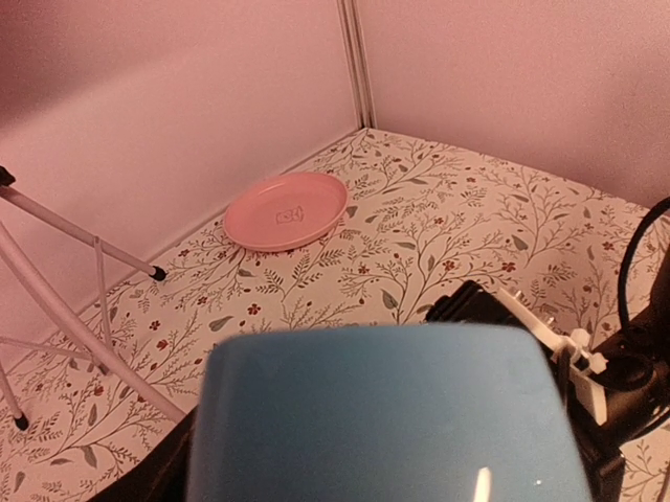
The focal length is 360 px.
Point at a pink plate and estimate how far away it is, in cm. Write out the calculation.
Pixel: (287, 211)
Edge pixels: (224, 228), (347, 197)
Apparent size = sqrt((347 - 224)^2 + (228 - 197)^2) = 127 px
Real size: about 19.3 cm
Distance = focal length * real size / apparent size = 360 * 19.3 / 127 = 54.7 cm
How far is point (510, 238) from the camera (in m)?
0.435
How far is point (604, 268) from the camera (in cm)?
36.0
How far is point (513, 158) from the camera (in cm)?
61.9
